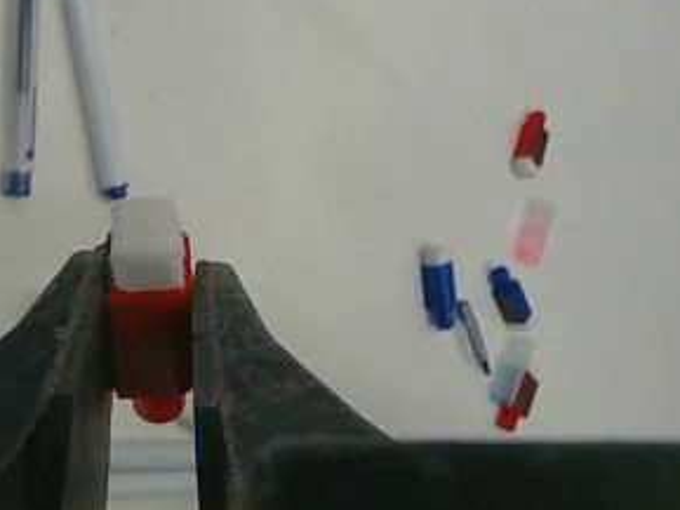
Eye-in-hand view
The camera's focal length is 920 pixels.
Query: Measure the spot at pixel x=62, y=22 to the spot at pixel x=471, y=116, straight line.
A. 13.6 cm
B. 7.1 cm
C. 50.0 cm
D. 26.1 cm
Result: D
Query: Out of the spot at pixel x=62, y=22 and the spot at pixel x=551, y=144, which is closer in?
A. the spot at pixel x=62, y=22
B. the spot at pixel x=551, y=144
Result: A
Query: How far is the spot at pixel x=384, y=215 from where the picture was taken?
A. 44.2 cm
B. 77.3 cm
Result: A
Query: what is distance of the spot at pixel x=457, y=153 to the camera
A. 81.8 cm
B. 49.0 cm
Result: B
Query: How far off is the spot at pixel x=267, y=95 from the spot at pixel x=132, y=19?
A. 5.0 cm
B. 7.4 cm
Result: B
